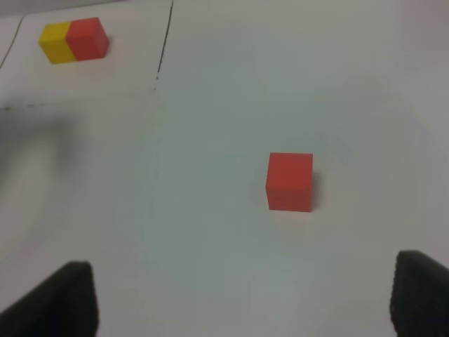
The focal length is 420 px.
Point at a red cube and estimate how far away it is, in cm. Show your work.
Location: (290, 180)
Edges: (288, 210), (290, 153)
Size in pixels = √((290 − 288)² + (210 − 153)²) = 57 px
Actual size ≈ 5.3 cm
Distance from the camera = focal length × actual size ÷ size in pixels = 420 × 5.3 ÷ 57 = 39.1 cm
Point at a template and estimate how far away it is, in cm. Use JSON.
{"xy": [72, 40], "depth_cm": 57.9}
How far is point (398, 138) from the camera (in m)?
0.420
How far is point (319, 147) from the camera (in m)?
0.432
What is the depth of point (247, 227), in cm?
39.1
